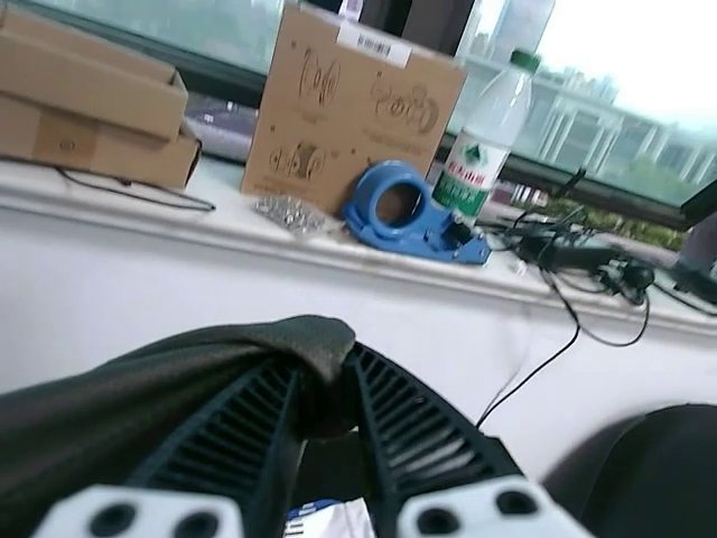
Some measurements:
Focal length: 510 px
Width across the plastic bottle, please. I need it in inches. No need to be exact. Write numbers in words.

two inches

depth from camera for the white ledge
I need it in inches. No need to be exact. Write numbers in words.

nineteen inches

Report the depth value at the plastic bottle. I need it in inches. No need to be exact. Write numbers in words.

twenty-three inches

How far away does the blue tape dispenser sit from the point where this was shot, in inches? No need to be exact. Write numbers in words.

twenty-three inches

